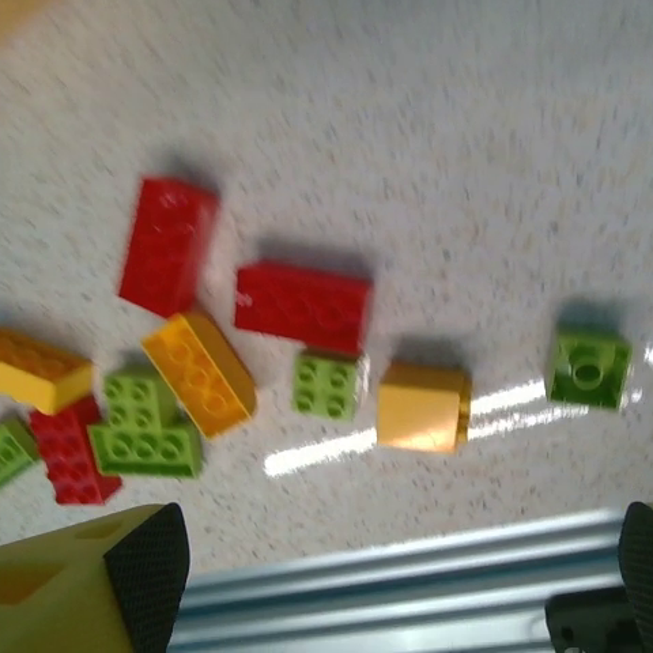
Reading the camera's view from left to right, is the gripper reached after the yellow lego at (192, 354)?
=> yes
Turn this picture upside down. Is the red lego at (177, 214) then on the left or right of the green lego at (4, 452)?
=> left
If I want to set a napkin beside the yellow lego at (192, 354) on the side away from the green lego at (4, 452), which side of the yellow lego at (192, 354) is that in the image, right or left?
=> right
After a quarter turn clockwise of the image, which of the yellow lego at (192, 354) or the green lego at (4, 452) lies closer to the right edge?
=> the yellow lego
